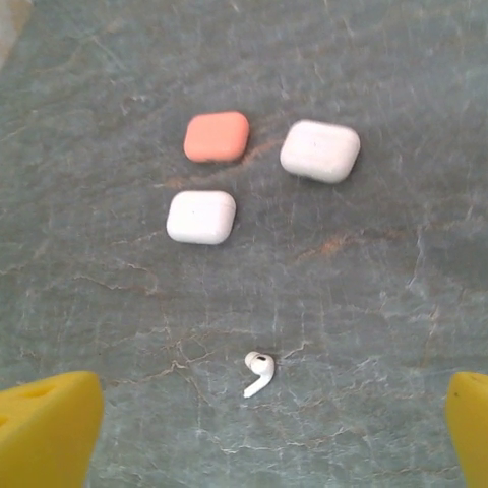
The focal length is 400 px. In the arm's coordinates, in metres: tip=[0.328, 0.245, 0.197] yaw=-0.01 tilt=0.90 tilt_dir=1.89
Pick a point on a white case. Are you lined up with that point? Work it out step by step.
White case: at (319, 151)
Spot straight below the gripper: (383, 394)
Gap right in the image ≈ -0.026 m
Gap up in the image ≈ 0.171 m
Image right, in the arm's axes = (cos(yaw), sin(yaw)) = (cos(-0.01), sin(-0.01)) = (1.000, -0.010)
Image up, in the arm's axes = (-sin(yaw), cos(yaw)) = (0.010, 1.000)
Move = gap right × image right + gap up × image up = -0.026 × (1.000, -0.010) + 0.171 × (0.010, 1.000) = (-0.024, 0.171) m
Goal = tip + move = (0.328, 0.245) + (-0.024, 0.171) = (0.304, 0.416) m
Distance to move = √((-0.024)² + 0.171²) = 0.173 m
Lined up (within 0.02 m)? 0.173 ≥ 0.02, so no
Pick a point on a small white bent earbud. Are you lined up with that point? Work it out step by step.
Small white bent earbud: at (260, 363)
Spot straight below the gripper: (383, 394)
Gap right in the image ≈ -0.078 m
Gap up in the image ≈ 0.020 m
Image right, in the arm's axes = (cos(yaw), sin(yaw)) = (cos(-0.01), sin(-0.01)) = (1.000, -0.010)
Image up, in the arm's axes = (-sin(yaw), cos(yaw)) = (0.010, 1.000)
Move = gap right × image right + gap up × image up = -0.078 × (1.000, -0.010) + 0.020 × (0.010, 1.000) = (-0.078, 0.021) m
Goal = tip + move = (0.328, 0.245) + (-0.078, 0.021) = (0.250, 0.266) m
Distance to move = √((-0.078)² + 0.021²) = 0.081 m
Lined up (within 0.02 m)? 0.081 ≥ 0.02, so no
